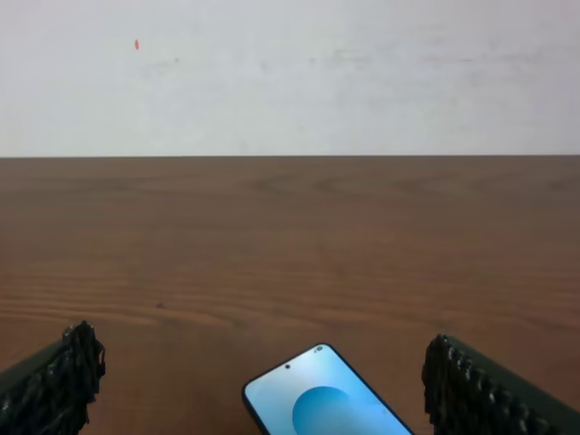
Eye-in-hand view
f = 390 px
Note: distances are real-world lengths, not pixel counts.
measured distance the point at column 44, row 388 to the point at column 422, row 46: 23.0 in
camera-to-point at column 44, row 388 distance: 2.8 in
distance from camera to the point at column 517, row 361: 11.7 in
